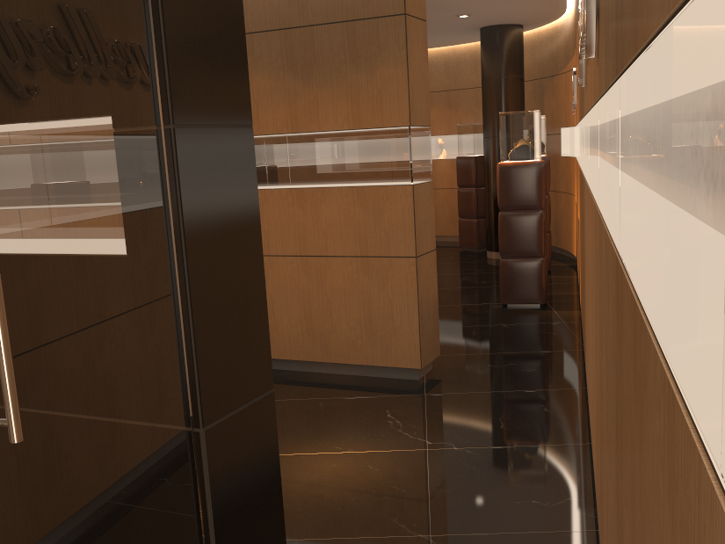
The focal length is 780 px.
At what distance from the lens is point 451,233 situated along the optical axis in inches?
540

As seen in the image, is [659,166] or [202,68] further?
[202,68]

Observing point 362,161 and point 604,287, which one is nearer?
point 604,287

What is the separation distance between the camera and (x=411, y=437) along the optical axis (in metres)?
4.65

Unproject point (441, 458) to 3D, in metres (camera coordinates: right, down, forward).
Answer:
(0.44, 1.04, 4.31)

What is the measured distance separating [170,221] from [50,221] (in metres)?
0.52

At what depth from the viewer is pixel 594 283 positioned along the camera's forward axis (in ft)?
11.2

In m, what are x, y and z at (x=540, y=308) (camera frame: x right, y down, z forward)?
(1.83, 0.37, 7.97)

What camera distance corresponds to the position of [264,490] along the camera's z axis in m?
2.61

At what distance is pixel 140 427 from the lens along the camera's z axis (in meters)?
2.03

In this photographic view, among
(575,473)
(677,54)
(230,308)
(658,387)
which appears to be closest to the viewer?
(677,54)

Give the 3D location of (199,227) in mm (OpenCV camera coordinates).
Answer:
(-470, -129, 2276)

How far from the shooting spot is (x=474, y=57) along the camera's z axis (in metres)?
12.9

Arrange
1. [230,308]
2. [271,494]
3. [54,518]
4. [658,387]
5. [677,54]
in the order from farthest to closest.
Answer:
[271,494] > [230,308] > [54,518] > [658,387] > [677,54]

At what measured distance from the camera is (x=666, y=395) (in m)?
0.91

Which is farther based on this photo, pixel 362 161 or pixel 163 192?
pixel 362 161

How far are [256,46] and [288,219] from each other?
4.25 feet

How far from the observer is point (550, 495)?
12.4 feet

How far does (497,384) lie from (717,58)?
5.09 metres

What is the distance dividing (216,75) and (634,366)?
1.53m

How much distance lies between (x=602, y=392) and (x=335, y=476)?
1.88m

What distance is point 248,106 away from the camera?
8.17 feet

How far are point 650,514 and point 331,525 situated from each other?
8.88 feet
